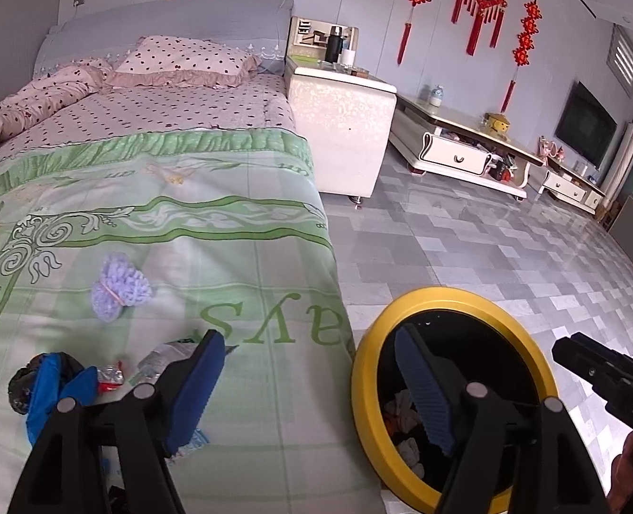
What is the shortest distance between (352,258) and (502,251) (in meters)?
0.985

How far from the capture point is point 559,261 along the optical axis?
5.065 feet

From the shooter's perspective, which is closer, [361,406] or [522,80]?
[361,406]

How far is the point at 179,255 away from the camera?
333mm

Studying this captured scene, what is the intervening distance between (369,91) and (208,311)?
113.7 centimetres

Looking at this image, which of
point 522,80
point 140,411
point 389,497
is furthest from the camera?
point 522,80

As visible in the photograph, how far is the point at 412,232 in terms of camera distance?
1360 millimetres

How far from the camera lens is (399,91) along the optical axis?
6.882 feet

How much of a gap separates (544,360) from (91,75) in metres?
2.027

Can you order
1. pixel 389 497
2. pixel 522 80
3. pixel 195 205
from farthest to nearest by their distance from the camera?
1. pixel 522 80
2. pixel 195 205
3. pixel 389 497

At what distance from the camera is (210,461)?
0.176m

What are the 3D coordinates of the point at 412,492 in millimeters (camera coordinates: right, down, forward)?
(74, 177, 157)

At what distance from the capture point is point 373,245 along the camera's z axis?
47.82 inches

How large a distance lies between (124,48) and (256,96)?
1.225 m

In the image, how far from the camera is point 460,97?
7.023 feet

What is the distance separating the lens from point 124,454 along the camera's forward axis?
4.4 centimetres

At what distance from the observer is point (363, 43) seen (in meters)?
1.799

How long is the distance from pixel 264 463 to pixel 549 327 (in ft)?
4.745

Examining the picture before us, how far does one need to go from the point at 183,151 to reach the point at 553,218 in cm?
312.1

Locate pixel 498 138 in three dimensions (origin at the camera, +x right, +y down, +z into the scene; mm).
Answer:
(1394, -906, 1780)

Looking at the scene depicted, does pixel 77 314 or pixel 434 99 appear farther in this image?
pixel 434 99

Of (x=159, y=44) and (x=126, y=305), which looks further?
(x=159, y=44)

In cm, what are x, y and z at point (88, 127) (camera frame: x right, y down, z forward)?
(-76.8, -44.1, 69.0)
